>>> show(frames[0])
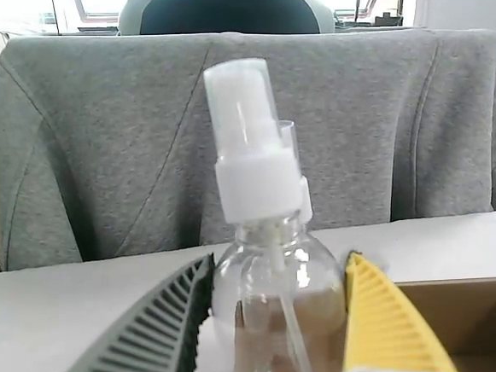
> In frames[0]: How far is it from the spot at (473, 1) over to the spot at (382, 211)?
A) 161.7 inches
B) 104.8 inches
B
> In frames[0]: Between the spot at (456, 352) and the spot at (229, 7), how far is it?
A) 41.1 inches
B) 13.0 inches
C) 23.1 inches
C
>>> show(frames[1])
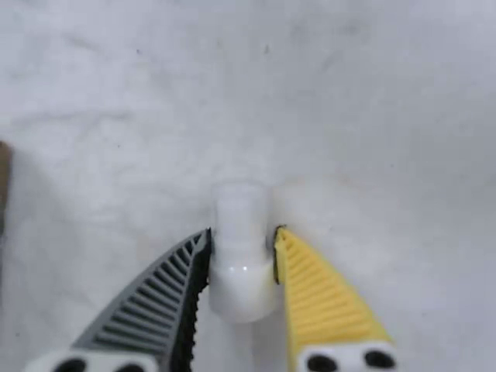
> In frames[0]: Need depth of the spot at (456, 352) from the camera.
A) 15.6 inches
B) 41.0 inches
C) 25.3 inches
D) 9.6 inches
D
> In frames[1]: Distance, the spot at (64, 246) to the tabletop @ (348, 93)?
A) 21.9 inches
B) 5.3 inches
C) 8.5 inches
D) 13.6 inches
B
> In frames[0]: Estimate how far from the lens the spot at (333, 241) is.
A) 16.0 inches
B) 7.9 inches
A
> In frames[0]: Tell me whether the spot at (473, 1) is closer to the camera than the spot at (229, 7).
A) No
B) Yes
A
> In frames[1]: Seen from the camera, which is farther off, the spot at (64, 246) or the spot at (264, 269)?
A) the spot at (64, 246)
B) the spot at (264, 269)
A
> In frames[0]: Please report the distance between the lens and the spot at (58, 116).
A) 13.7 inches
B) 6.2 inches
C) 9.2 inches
A
